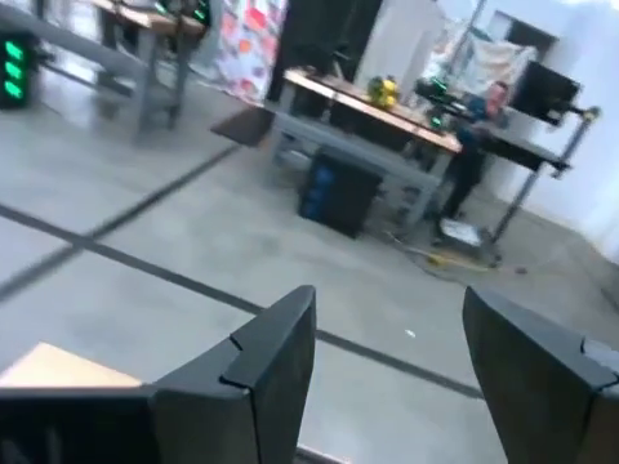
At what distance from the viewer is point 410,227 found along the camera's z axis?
267.8 centimetres

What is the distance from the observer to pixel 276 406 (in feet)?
0.235

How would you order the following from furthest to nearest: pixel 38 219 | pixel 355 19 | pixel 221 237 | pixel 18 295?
1. pixel 355 19
2. pixel 221 237
3. pixel 38 219
4. pixel 18 295

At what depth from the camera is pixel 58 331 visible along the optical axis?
4.209ft

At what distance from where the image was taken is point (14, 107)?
7.983 ft

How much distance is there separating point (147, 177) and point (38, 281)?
3.183 feet

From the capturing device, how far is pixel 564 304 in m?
2.651

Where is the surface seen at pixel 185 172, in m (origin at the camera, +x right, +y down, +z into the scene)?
(-0.716, -0.348, 2.501)

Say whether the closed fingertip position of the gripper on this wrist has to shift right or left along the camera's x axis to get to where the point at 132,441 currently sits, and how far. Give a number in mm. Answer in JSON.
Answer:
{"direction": "left", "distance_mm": 35}

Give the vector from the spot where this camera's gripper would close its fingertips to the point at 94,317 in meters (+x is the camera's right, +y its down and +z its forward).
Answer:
(-0.696, 0.252, 1.269)

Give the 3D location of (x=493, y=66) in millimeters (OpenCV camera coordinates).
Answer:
(1182, -1067, 2588)

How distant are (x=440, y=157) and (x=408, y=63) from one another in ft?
3.024

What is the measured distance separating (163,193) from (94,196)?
1.068ft

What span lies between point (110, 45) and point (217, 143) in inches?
33.99

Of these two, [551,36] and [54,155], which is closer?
[54,155]

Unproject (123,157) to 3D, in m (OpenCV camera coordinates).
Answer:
(-1.015, -0.406, 2.383)

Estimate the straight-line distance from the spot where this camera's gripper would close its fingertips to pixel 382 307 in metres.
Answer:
1.942

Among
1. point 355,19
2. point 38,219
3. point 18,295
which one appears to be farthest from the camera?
point 355,19

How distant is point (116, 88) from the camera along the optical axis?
3206 mm

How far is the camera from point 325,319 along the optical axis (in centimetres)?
178.0

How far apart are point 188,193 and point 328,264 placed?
83.2 cm

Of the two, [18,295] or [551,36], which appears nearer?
[18,295]

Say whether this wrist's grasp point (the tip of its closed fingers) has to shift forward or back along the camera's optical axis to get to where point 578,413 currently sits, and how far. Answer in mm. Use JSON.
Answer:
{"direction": "back", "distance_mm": 52}

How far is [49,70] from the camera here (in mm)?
3112

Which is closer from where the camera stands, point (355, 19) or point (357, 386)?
point (357, 386)

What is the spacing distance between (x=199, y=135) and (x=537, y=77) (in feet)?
7.343

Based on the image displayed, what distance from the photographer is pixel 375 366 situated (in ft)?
5.403
